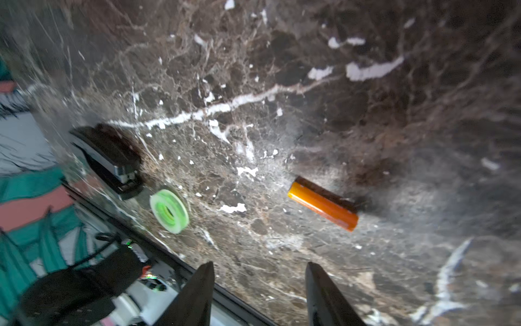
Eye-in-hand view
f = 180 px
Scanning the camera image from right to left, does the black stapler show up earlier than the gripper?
No
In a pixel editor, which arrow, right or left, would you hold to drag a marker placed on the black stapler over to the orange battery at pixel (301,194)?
Right
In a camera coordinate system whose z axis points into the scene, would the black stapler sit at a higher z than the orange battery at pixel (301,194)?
Yes
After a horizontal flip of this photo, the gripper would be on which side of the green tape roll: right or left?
Left
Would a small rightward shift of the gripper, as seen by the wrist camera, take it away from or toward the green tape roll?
Away from
